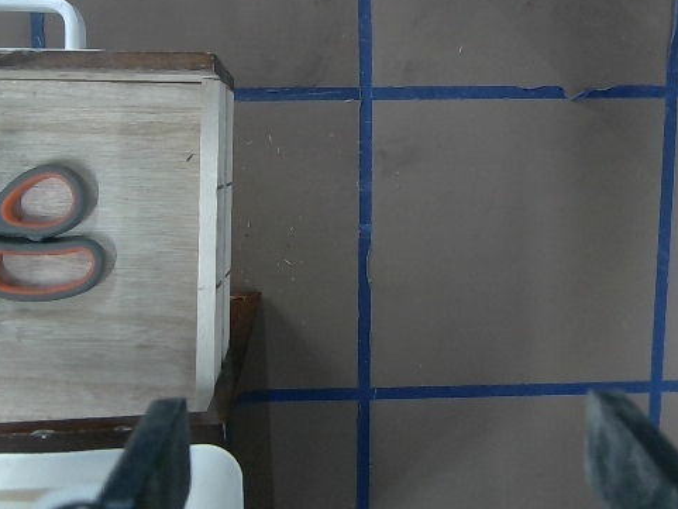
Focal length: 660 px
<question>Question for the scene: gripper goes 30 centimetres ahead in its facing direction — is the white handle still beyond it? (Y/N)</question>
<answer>N.</answer>
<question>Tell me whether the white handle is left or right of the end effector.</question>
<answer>Left.</answer>
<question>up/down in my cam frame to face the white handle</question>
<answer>Up.</answer>
